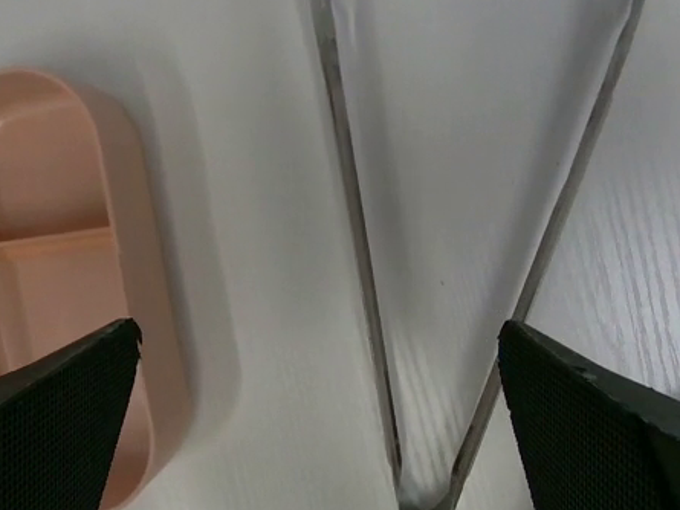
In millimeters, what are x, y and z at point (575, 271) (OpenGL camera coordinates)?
(95, -6, -243)

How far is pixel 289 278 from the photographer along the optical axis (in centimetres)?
26.5

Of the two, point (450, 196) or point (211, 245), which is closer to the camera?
point (450, 196)

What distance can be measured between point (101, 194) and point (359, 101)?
4.90 inches

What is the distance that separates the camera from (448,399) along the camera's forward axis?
0.842 ft

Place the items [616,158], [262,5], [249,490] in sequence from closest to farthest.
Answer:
[616,158]
[262,5]
[249,490]

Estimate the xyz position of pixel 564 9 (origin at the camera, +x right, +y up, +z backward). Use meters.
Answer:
(0.088, 0.097, -0.235)

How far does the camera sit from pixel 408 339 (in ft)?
0.845

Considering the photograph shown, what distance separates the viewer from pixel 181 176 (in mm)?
270

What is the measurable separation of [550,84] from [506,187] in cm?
4.4

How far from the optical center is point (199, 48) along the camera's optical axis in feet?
0.863

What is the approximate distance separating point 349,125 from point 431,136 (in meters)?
0.035

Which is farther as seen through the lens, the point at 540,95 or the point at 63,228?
the point at 63,228

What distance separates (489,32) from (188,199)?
14.7cm

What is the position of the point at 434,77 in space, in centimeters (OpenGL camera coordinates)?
(3.9, 7.3, -24.6)

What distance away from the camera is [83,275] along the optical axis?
0.918 feet

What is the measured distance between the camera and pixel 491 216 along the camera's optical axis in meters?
0.247

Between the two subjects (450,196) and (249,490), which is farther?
(249,490)

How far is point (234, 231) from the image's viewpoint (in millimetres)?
268

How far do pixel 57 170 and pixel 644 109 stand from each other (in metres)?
0.254

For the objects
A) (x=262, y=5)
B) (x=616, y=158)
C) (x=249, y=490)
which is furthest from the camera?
(x=249, y=490)

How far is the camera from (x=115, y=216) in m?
0.236

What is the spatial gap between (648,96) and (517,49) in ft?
0.176
